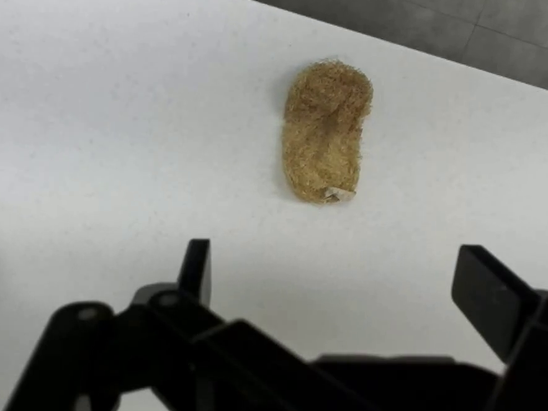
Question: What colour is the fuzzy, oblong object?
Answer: It is a golden brown colour.

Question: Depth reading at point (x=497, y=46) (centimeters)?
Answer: 132.4

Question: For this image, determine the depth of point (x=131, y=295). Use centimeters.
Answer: 47.4

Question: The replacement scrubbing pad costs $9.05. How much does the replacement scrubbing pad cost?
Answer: The replacement scrubbing pad costs $9.05.

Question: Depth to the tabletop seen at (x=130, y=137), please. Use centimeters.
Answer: 40.2

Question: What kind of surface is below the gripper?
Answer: It is a smooth, plain white surface, like a tabletop.

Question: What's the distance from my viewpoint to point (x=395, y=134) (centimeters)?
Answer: 43.7

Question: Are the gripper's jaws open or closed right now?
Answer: The gripper is open, with its two fingers spread wide apart.

